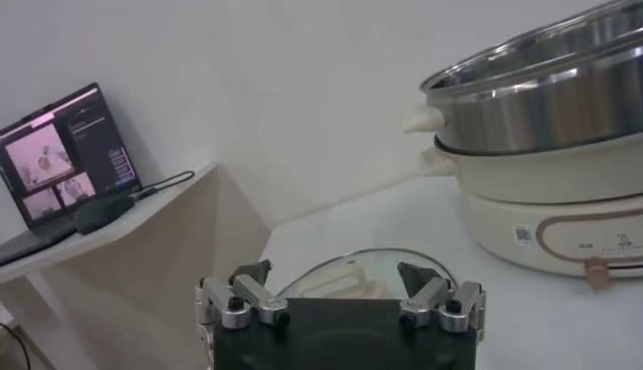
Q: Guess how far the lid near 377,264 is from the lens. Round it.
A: It's 49 cm away.
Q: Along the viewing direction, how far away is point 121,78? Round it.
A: Depth: 74 cm.
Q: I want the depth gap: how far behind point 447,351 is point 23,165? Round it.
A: Point 23,165 sits 67 cm further back.
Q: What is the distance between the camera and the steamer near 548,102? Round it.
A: Its depth is about 26 cm.
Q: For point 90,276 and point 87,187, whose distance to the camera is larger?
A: Point 90,276 is more distant.
